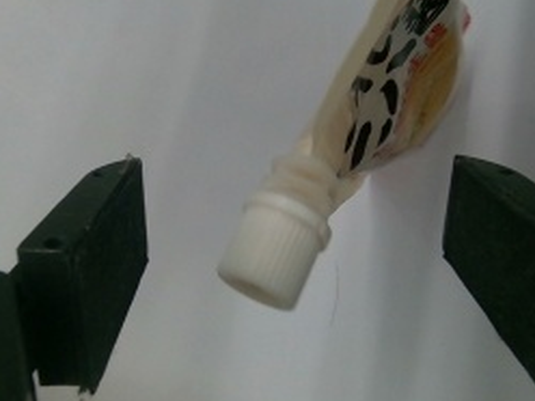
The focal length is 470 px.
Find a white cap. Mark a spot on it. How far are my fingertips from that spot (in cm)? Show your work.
Where the fingertips would meet: at (288, 193), depth ≈ 11.4 cm
White cap: at (281, 240), depth ≈ 9.3 cm
Forward = object depth - fingertip depth = 9.3 - 11.4 = -2.1 cm
Right of the fingertips ≈ -0.3 cm
Down from the fingertips ≈ 0.8 cm
Straight-line distance = √(forward² + right² + down²) = √((-2.1)² + (-0.3)² + 0.8²) = 2.3 cm
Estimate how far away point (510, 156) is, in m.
0.221
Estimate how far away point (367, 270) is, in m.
0.226
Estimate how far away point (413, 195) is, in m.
0.229
